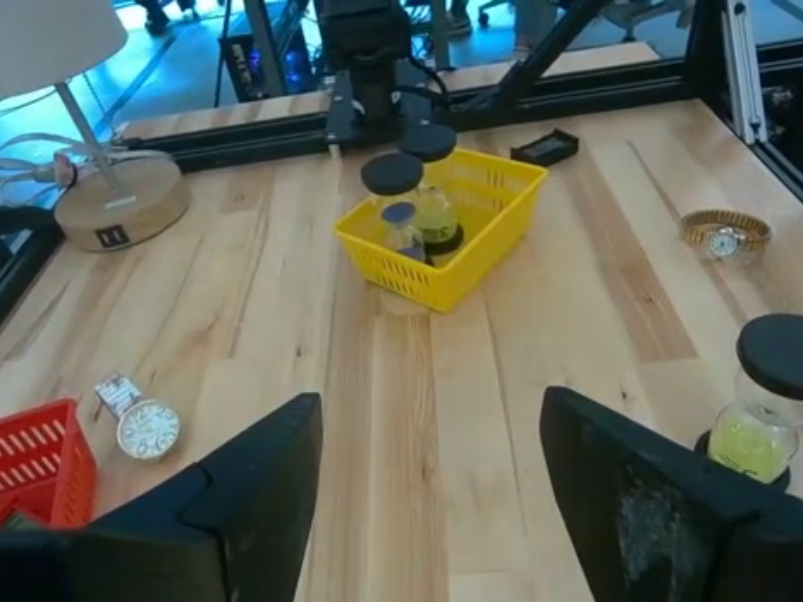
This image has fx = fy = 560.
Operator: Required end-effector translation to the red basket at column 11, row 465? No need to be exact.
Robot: 26 centimeters left, 16 centimeters down and 21 centimeters forward
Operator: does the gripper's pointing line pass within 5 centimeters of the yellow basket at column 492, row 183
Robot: nope
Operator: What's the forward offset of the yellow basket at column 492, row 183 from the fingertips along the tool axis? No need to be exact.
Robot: 41 centimeters
